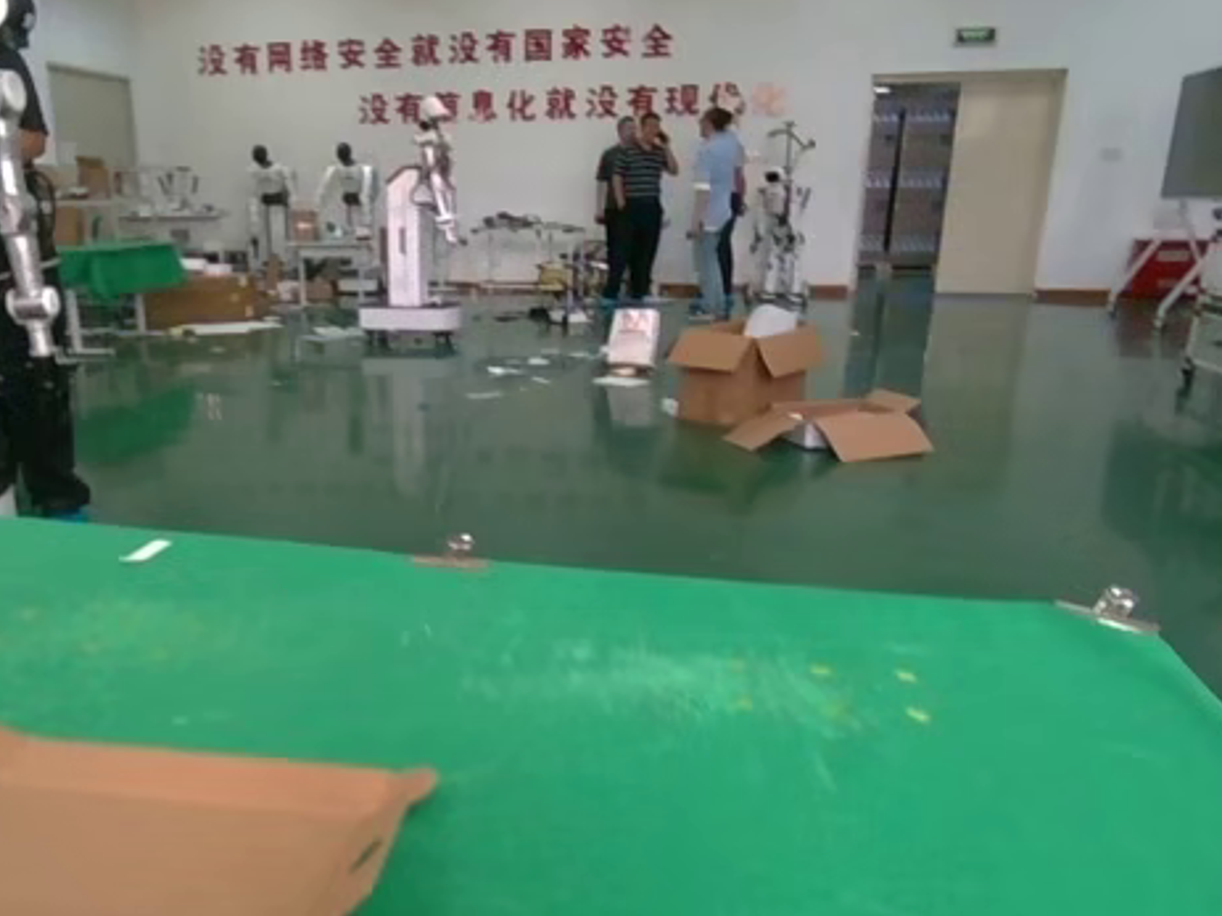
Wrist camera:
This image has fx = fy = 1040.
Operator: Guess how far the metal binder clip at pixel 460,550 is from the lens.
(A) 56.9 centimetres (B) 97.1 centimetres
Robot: (B)
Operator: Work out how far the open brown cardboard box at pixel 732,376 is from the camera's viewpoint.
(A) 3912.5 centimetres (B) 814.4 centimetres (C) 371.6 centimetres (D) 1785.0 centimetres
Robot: (C)
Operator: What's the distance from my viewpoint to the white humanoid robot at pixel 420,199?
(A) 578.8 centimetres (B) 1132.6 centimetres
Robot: (A)
